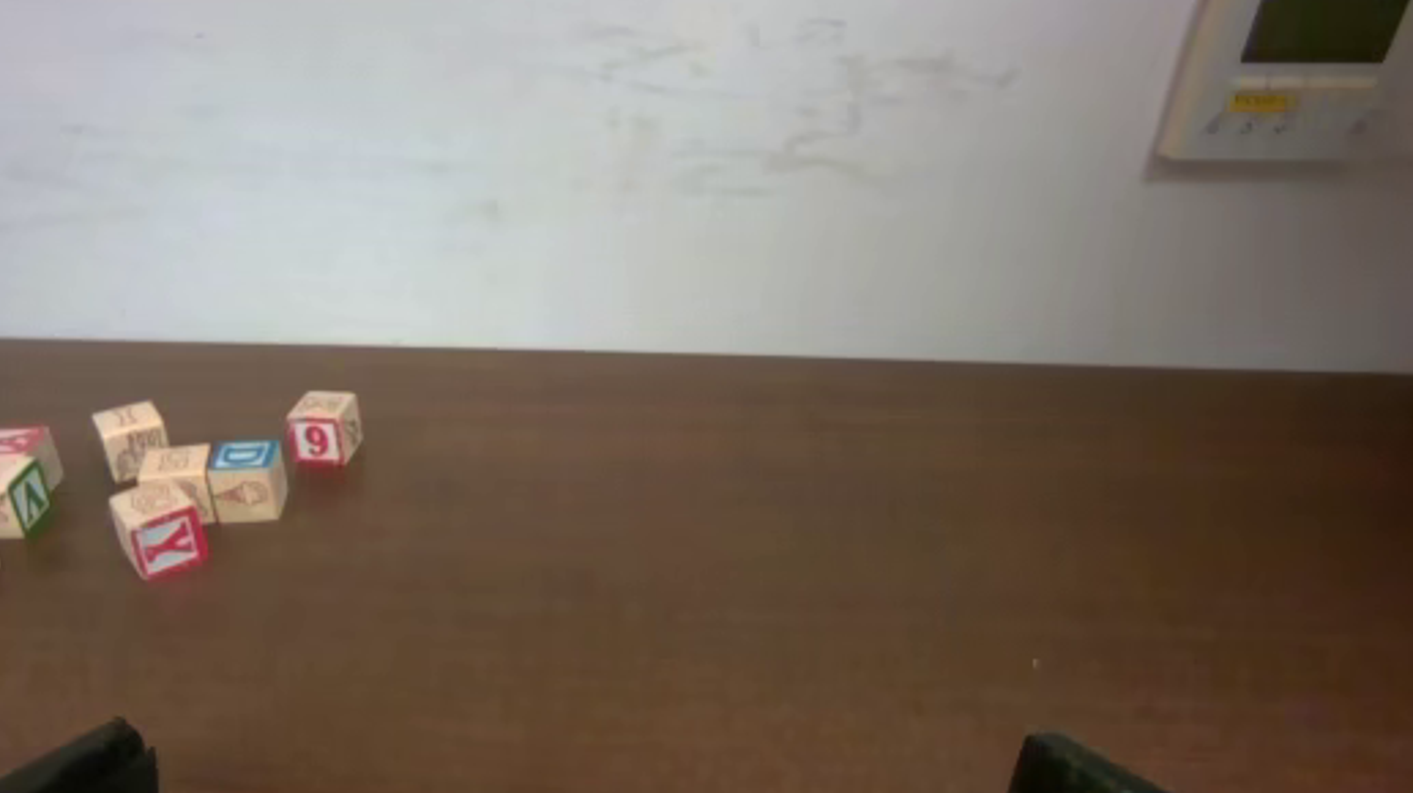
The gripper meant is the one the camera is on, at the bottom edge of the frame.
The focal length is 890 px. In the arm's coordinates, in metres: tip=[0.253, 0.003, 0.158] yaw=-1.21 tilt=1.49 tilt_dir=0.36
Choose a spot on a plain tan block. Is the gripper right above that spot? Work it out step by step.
Plain tan block: at (132, 427)
Spot straight below the gripper: below the image
Error right in the image ≈ -0.233 m
Error up in the image ≈ 0.342 m
Image right, in the arm's axes = (cos(yaw), sin(yaw)) = (cos(-1.21), sin(-1.21)) = (0.353, -0.936)
Image up, in the arm's axes = (-sin(yaw), cos(yaw)) = (0.936, 0.353)
Move = error right × image right + error up × image up = -0.233 × (0.353, -0.936) + 0.342 × (0.936, 0.353) = (0.238, 0.339) m
New position = tip + move = (0.253, 0.003) + (0.238, 0.339) = (0.491, 0.342) m
Distance to move = √(0.238² + 0.339²) = 0.414 m
Lined up (within 0.02 m)? 0.414 ≥ 0.02, so no
